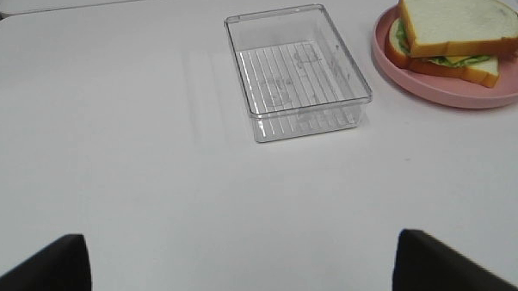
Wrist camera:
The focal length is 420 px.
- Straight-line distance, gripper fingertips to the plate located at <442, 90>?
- about 439 mm
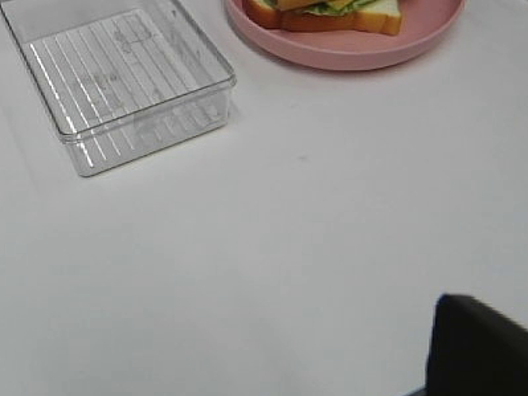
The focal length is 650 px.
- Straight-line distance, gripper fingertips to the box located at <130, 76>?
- about 440 mm
